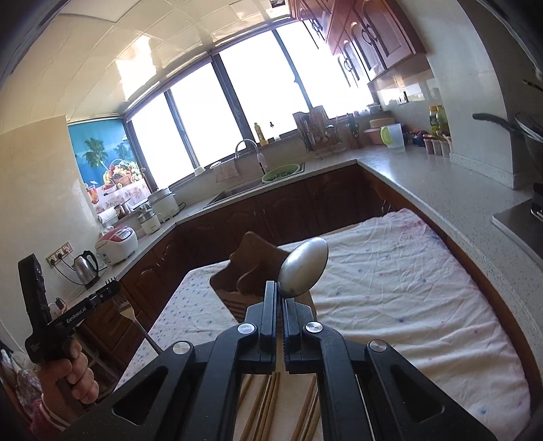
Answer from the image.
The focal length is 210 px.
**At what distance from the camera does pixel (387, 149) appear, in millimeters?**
around 1121 millimeters

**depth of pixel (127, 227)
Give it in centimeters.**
around 121.8 centimeters

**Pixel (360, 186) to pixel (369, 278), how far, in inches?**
around 39.4 inches

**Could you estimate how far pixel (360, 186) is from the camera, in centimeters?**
around 123.6 centimeters

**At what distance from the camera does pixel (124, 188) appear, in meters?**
around 1.787 meters

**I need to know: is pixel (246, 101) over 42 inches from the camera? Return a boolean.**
true

